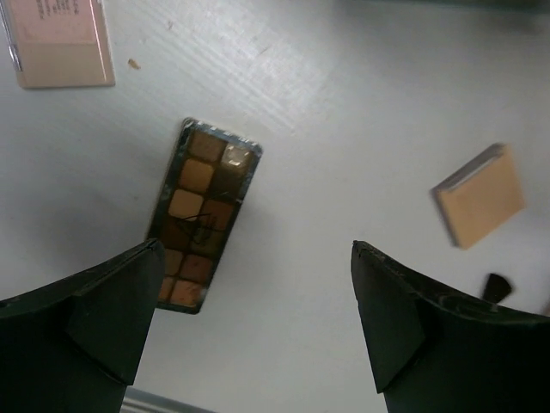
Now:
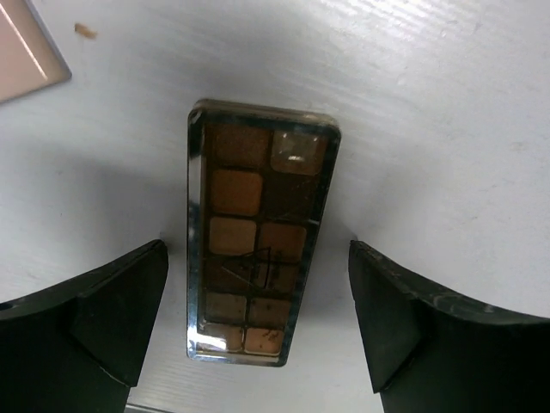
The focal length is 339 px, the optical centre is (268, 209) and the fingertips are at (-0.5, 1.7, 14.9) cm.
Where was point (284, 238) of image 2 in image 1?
[218, 210]
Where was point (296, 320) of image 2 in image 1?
[213, 277]
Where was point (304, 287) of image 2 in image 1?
[223, 249]
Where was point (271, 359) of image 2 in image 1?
[188, 308]
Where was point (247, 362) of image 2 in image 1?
[170, 309]
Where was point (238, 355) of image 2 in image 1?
[164, 304]
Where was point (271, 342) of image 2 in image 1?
[191, 296]
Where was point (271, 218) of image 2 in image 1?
[214, 196]
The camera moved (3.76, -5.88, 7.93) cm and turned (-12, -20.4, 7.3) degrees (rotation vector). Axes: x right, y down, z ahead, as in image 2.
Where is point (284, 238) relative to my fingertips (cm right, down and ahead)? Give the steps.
In image 1: (218, 210)
Lens distortion: small
With the camera's turn undone = (218, 210) rotated by (12, 20.4, -7.3) degrees = (336, 136)
Disparity in y = 136 - 238 = -102 px
Pixels from centre = 136 - 209 = -73 px
Depth = (focal length · move down - pixels from centre · move ahead) / disparity = (339 · (-5.88) - (-73) · 7.93) / (-102) = (-1993.32 - (-578.89)) / (-102) = -1414.43 / (-102) = 13.9 cm
Right of the camera = (x - centre x) · depth / focal length = (284 - 268) · 13.9 / 339 = 0.7 cm
Down from the camera = (y - centre y) · depth / focal length = (238 - 209) · 13.9 / 339 = 1.2 cm
From the fingertips = (right, down, depth) - fingertips = (0.7, 1.2, 13.9) - (-0.5, 1.7, 14.9) = (1.2, -0.5, -1.0) cm
Between the fingers? maybe
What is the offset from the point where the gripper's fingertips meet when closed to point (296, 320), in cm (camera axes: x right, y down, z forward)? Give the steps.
In image 1: (213, 277)
Lens distortion: small
With the camera's turn undone = (213, 277) rotated by (12, 20.4, -7.3) degrees = (340, 203)
Disparity in y = 203 - 320 = -117 px
Pixels from centre = 203 - 209 = -6 px
Depth = (focal length · move down - pixels from centre · move ahead) / disparity = (339 · (-5.88) - (-6) · 7.93) / (-117) = (-1993.32 - (-47.58)) / (-117) = -1945.74 / (-117) = 16.6 cm
Right of the camera = (x - centre x) · depth / focal length = (296 - 268) · 16.6 / 339 = 1.4 cm
Down from the camera = (y - centre y) · depth / focal length = (320 - 209) · 16.6 / 339 = 5.4 cm
From the fingertips = (right, down, depth) - fingertips = (1.4, 5.4, 16.6) - (-0.5, 1.7, 14.9) = (1.9, 3.7, 1.7) cm
Between the fingers? no
